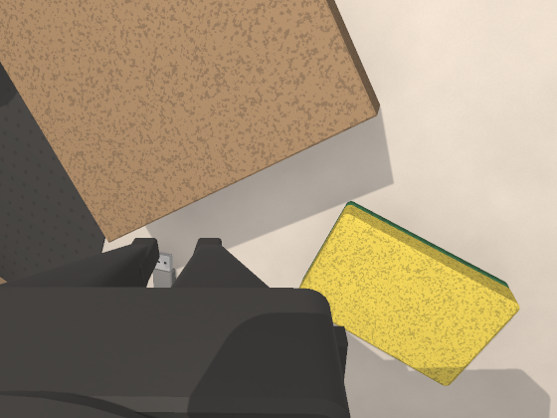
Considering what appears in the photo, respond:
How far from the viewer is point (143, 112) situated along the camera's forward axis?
18.2 cm

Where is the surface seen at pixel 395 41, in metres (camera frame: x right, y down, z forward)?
(0.059, -0.085, 0.198)

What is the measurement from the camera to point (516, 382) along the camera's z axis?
0.240 m

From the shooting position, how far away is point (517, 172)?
0.665 ft

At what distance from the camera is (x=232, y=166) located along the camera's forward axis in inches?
7.04

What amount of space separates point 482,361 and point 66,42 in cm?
29.0

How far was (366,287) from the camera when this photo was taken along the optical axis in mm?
217

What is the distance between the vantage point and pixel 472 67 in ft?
0.632

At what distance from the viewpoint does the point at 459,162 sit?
20.8cm

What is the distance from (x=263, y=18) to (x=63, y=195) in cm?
21.2

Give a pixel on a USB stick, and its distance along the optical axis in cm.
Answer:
(164, 272), 27.5 cm

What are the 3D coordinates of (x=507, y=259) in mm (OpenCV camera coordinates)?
(126, 28, 218)

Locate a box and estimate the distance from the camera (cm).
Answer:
[171,75], 17.2 cm

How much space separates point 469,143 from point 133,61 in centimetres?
17.1

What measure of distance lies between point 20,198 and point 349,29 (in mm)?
270

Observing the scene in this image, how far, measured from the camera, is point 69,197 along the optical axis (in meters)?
0.284

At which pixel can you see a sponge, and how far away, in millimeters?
(408,294), 212 millimeters
